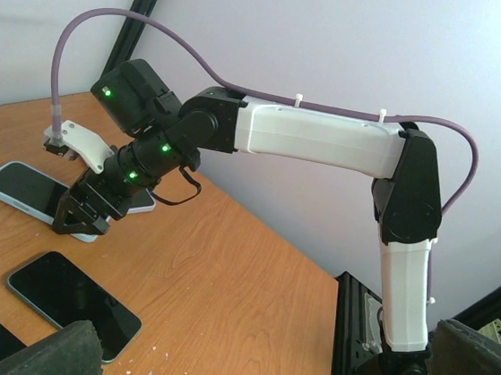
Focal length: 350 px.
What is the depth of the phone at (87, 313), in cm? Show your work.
Actual size: about 14.6 cm
Opposite edges: (27, 265), (126, 345)
Size in pixels = sqrt((126 - 27)^2 + (345 - 265)^2) = 127 px
Depth = focal length * actual size / size in pixels = 350 * 14.6 / 127 = 40.2 cm
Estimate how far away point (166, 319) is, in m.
0.47
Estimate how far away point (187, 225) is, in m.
0.64
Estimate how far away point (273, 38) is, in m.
0.70
